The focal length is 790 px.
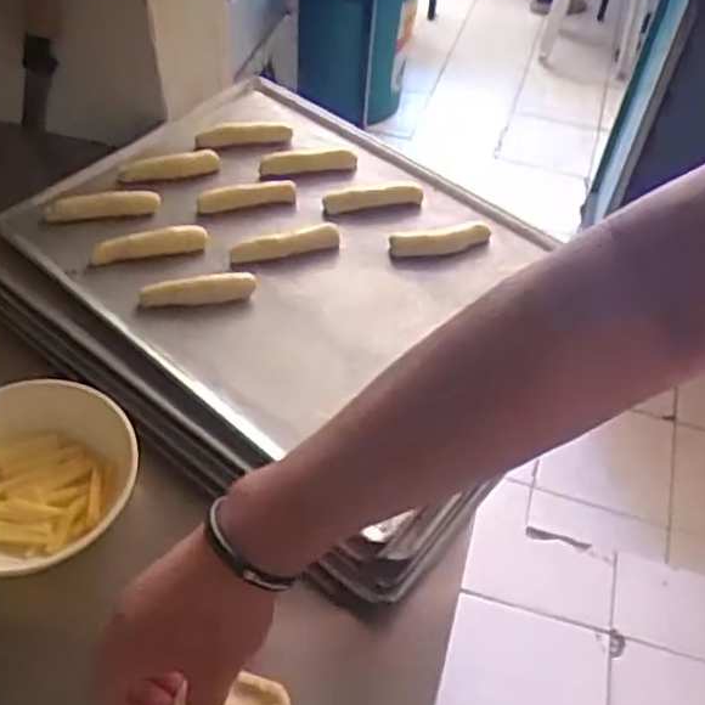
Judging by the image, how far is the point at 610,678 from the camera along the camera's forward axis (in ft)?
4.37

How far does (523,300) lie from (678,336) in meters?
0.07

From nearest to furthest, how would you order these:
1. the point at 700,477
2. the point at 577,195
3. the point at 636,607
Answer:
the point at 636,607 → the point at 700,477 → the point at 577,195

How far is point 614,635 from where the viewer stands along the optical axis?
1.37 meters

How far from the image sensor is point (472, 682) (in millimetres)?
1298

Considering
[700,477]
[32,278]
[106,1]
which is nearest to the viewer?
[32,278]

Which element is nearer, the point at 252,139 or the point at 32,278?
the point at 32,278

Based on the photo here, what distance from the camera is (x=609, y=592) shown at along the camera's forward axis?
1.40 metres

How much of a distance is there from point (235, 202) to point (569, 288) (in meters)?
0.42

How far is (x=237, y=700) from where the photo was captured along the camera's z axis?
0.48 m

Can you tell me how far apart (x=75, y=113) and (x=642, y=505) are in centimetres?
142.4

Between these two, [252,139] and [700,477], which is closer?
[252,139]

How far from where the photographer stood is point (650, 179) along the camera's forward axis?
197.5 centimetres

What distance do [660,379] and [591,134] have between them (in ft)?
7.91

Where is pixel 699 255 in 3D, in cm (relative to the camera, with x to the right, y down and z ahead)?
(14.4, -4.0, 33.2)

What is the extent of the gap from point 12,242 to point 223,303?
19.5cm

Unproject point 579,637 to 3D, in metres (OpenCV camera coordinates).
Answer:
(0.385, 0.484, 1.366)

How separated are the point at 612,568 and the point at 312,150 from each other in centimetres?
101.2

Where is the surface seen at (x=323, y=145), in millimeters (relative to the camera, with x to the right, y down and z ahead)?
(-28, -203, 765)

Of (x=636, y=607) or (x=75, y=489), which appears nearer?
(x=75, y=489)

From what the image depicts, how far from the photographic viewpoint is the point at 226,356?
589 millimetres

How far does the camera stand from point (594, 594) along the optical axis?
1.40m

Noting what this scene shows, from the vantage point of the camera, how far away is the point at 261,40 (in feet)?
6.20
